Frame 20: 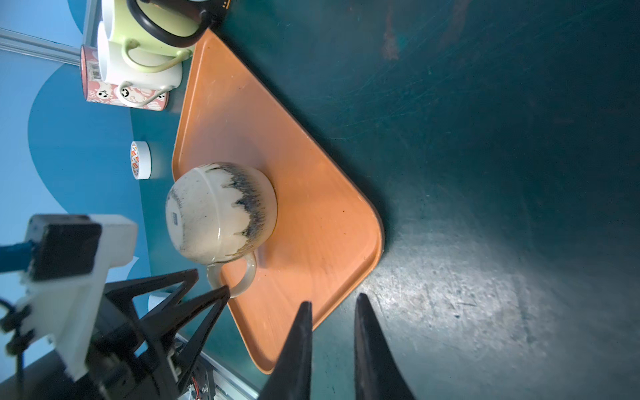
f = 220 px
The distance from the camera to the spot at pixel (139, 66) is 31cm.
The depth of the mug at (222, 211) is 20cm.
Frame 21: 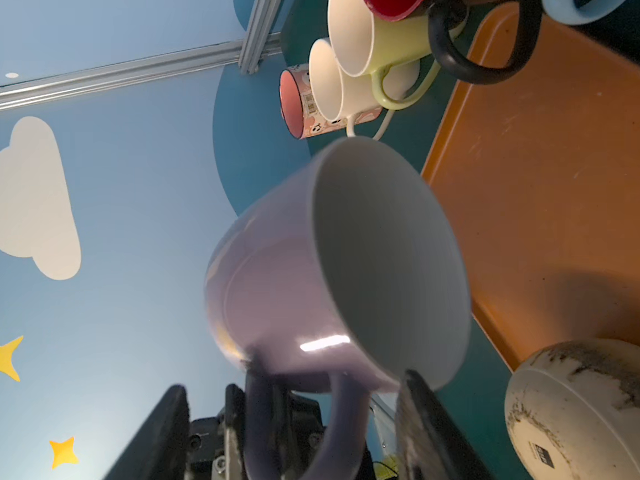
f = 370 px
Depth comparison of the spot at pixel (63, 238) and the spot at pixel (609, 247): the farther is the spot at pixel (63, 238).
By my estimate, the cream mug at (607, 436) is 25cm from the camera.
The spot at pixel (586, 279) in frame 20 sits 11cm from the camera.
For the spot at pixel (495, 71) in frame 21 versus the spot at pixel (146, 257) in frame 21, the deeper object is the spot at pixel (146, 257) in frame 21.
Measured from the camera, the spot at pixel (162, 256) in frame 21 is 76cm away.
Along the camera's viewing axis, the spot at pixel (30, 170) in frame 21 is 66cm out.
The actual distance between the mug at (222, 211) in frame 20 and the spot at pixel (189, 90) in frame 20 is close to 27cm.
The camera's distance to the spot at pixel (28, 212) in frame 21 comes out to 67cm.
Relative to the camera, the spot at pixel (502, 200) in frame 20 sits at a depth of 13cm.
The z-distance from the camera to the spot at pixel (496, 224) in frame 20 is 13cm.
